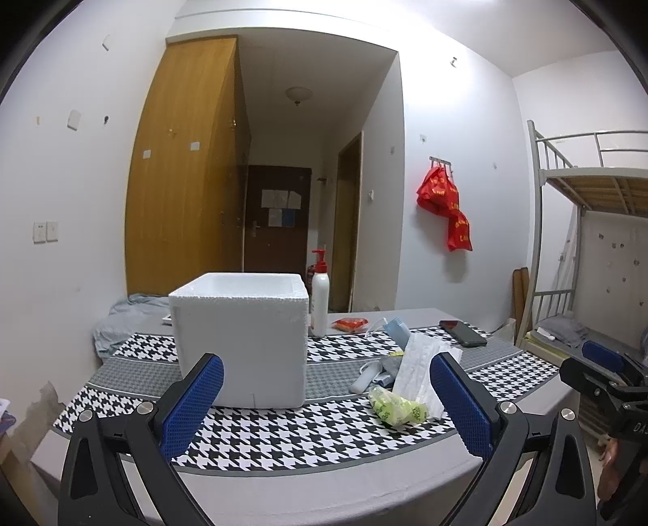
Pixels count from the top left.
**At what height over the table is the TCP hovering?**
176 millimetres

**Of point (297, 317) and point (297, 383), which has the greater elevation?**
Point (297, 317)

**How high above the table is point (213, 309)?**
147 millimetres

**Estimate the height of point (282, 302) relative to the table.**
158 millimetres

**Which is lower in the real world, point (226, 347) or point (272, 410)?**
Point (272, 410)

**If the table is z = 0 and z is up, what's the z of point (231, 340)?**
110 millimetres

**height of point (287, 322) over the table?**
134 millimetres

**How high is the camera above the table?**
235 millimetres

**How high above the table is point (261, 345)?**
105 millimetres

